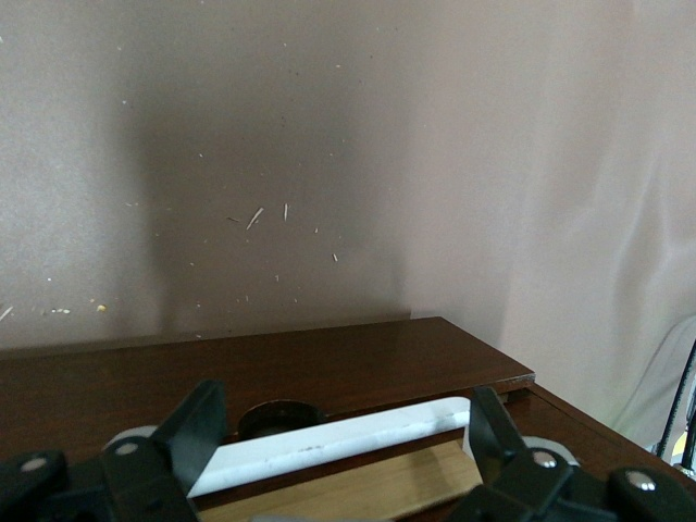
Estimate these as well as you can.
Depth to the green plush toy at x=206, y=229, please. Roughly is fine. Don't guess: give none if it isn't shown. none
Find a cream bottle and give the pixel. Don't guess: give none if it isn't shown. none
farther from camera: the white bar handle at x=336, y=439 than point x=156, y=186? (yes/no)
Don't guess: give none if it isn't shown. No.
